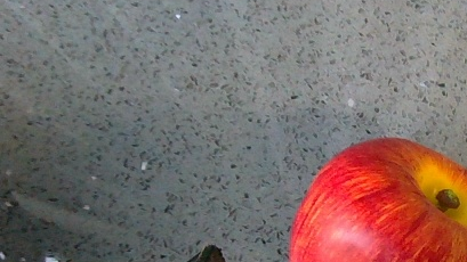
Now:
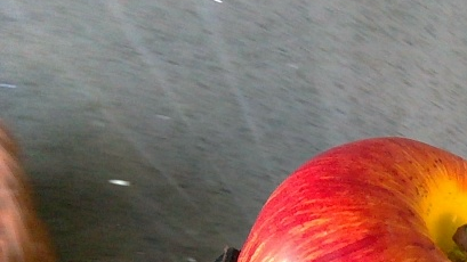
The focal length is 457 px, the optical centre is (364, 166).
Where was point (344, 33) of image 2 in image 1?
out of view
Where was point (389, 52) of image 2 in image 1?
out of view
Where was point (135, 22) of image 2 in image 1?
out of view
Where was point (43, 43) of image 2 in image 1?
out of view
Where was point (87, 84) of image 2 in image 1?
out of view
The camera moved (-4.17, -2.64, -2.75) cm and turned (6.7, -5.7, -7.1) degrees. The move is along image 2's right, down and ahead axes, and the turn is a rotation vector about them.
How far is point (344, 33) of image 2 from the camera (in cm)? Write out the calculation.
In image 1: out of view, so can't triangulate
Estimated depth ≈ 28.8 cm
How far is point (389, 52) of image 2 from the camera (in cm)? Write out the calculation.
In image 1: out of view, so can't triangulate
Estimated depth ≈ 28.2 cm
